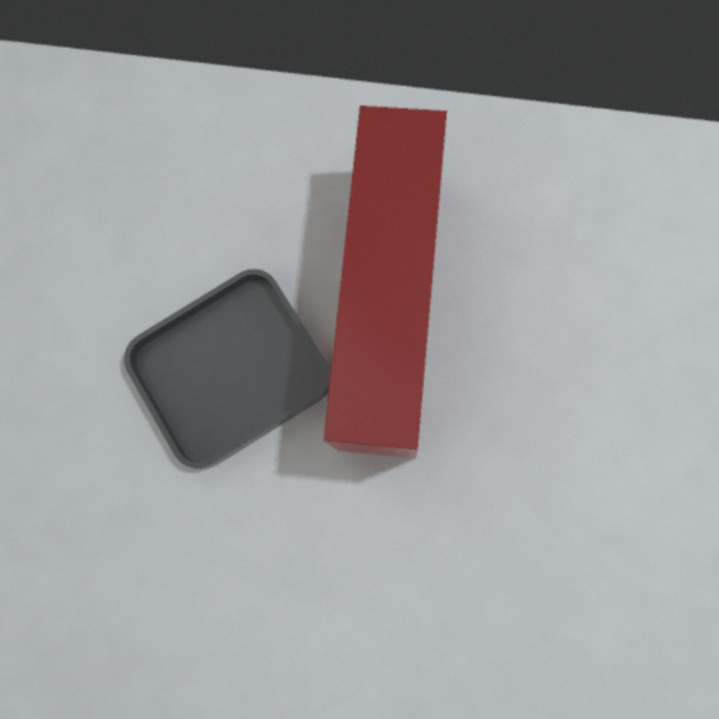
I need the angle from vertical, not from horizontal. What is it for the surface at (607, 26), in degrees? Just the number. 0
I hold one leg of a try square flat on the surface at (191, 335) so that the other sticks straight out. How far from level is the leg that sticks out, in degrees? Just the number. 90
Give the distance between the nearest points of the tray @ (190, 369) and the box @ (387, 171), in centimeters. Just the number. 1.1
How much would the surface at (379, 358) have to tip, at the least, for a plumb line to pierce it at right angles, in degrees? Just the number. 0
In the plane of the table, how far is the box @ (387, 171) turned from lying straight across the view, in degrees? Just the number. 84
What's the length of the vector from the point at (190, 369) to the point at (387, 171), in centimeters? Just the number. 23.8
